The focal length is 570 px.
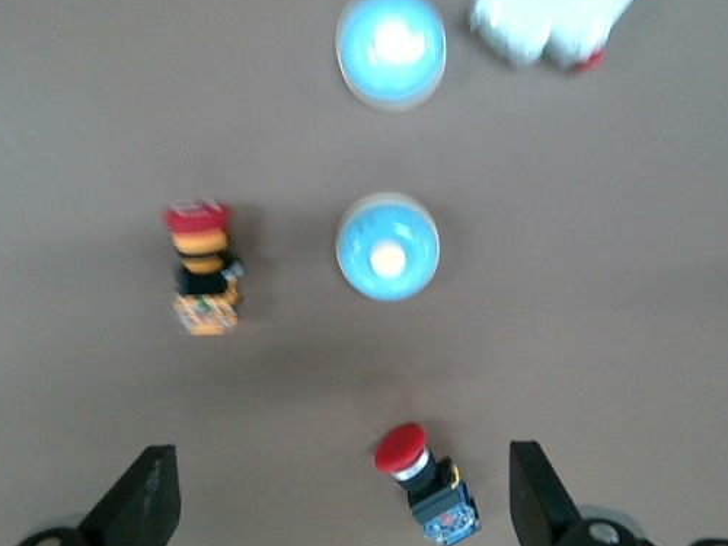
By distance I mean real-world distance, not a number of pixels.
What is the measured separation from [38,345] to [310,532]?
22.8 cm

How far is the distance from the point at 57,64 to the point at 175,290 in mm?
156

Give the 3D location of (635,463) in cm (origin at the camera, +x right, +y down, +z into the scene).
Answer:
(18.7, 13.1, 38.5)

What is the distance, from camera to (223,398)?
0.39 meters

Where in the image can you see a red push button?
(424, 481)

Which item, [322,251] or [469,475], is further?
[469,475]

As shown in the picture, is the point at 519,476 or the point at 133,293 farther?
the point at 133,293

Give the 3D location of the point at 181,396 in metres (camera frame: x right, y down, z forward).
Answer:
(-0.124, 0.084, 0.390)

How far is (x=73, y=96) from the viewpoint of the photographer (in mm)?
347

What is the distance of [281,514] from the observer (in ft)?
1.34

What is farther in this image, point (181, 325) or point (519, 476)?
point (181, 325)

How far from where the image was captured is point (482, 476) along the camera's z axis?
393 mm

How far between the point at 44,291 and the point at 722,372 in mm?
452

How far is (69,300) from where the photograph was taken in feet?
1.24

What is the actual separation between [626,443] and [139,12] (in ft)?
1.37

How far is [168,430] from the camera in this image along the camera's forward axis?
39.7 centimetres

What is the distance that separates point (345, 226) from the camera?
340 mm

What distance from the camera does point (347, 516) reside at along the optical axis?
0.41 meters
